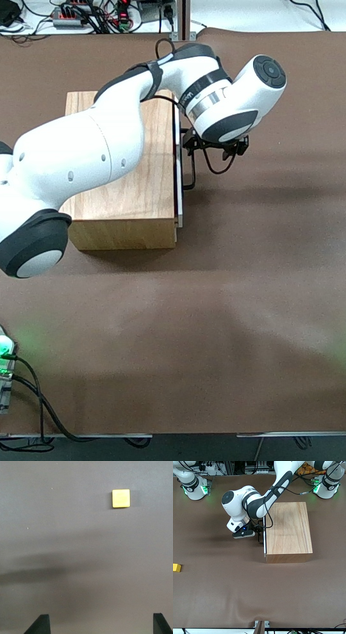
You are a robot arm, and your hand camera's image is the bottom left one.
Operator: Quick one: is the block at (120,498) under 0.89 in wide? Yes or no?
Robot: no
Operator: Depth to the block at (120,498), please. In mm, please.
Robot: 519 mm
